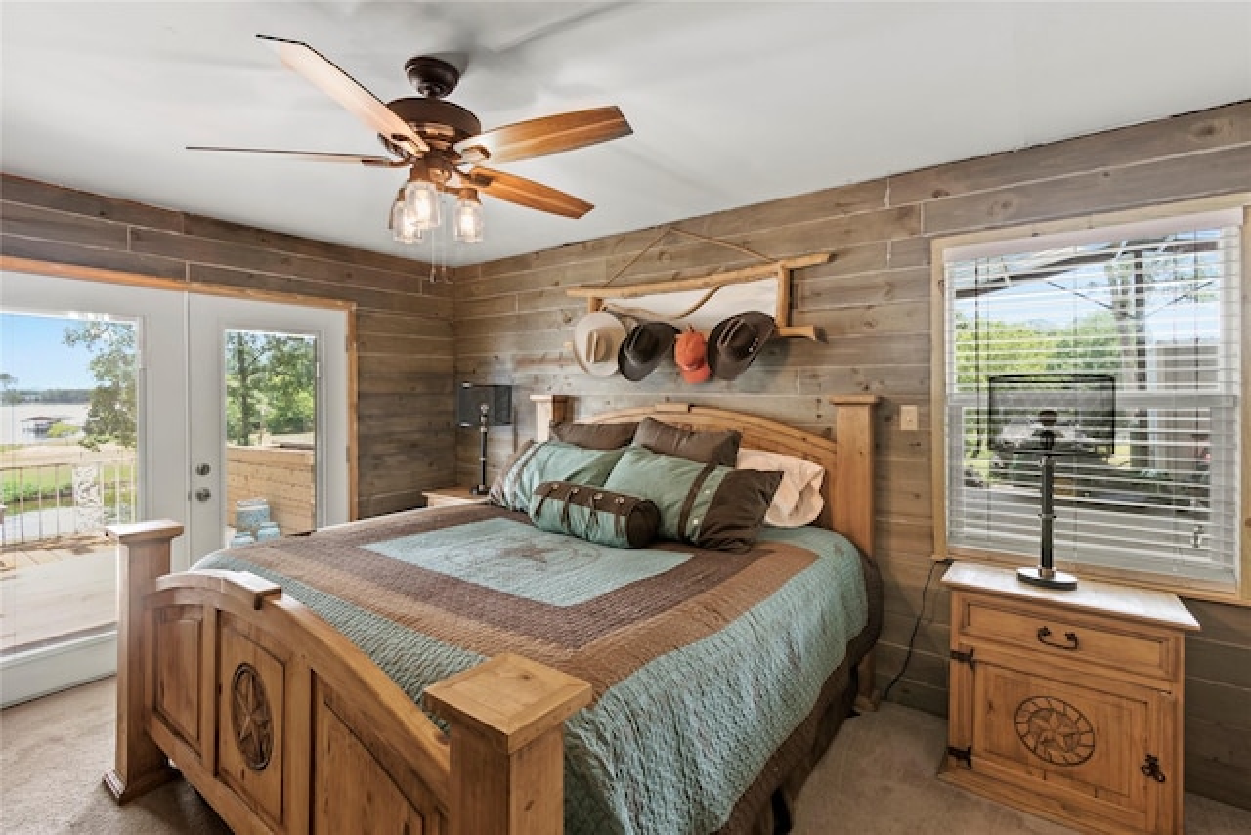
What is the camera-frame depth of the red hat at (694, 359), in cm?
309.0
